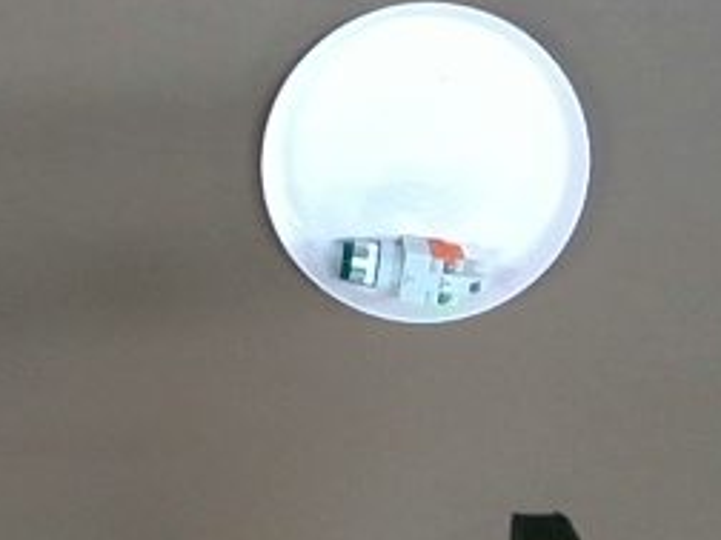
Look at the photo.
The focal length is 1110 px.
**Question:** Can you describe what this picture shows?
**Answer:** A small, mostly pale device with orange and green parts lies near the edge of a round white plate on a plain brownish surface.

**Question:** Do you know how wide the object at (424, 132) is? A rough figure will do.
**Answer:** 186 millimetres.

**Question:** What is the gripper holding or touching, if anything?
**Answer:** Nothing that can be seen

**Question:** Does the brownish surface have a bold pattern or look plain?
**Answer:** It looks plain, with no bold pattern.

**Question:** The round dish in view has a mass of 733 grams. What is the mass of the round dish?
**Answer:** The round dish has a mass of 733 grams.

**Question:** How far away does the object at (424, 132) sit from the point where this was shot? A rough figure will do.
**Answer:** 633 millimetres.

